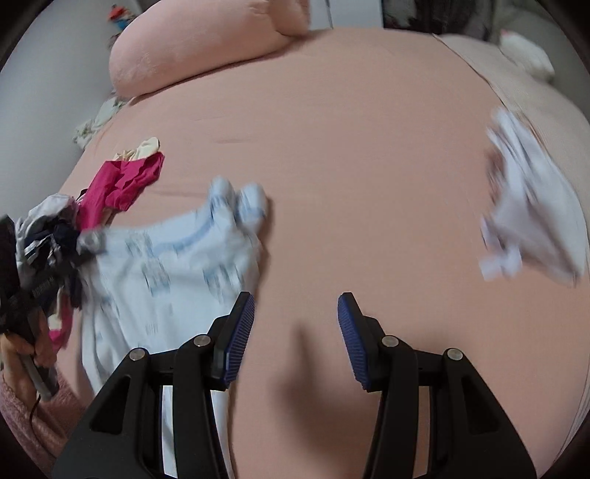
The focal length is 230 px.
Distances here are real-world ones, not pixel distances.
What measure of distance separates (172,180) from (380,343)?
0.32 meters

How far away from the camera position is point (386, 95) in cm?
28.4

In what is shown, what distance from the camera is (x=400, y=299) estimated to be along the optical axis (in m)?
0.16

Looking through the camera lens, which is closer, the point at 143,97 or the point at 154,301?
the point at 154,301

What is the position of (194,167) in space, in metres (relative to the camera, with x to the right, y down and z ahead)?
(-0.139, -0.105, 0.286)

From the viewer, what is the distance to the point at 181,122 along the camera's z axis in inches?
14.88

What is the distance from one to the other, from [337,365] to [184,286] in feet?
0.48

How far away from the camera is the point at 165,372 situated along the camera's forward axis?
0.06m

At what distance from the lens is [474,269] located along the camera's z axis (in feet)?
0.49

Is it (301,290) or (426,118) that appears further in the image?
(426,118)

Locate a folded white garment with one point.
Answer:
(531, 217)

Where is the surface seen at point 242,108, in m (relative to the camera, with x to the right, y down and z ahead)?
(-0.088, -0.232, 0.339)

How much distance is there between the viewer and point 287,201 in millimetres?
221

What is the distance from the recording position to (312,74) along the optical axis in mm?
363

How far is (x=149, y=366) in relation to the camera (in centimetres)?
6.2

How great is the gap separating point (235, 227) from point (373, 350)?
0.15m

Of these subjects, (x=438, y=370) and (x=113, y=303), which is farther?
(x=113, y=303)

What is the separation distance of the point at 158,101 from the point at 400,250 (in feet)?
2.59
